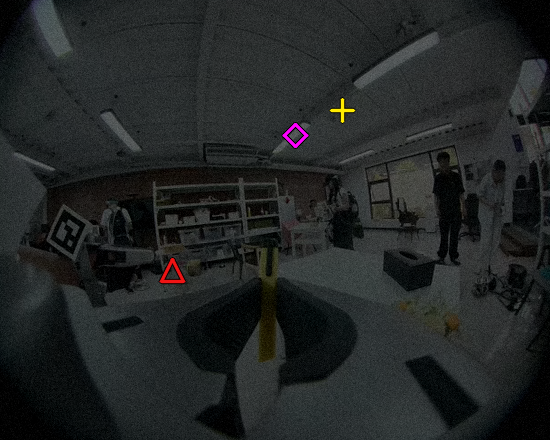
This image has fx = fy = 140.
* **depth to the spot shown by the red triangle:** 2.29 m.
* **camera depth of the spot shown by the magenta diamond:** 2.35 m.
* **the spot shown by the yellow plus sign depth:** 2.03 m.
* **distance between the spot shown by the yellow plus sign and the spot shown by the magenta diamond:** 1.07 m.
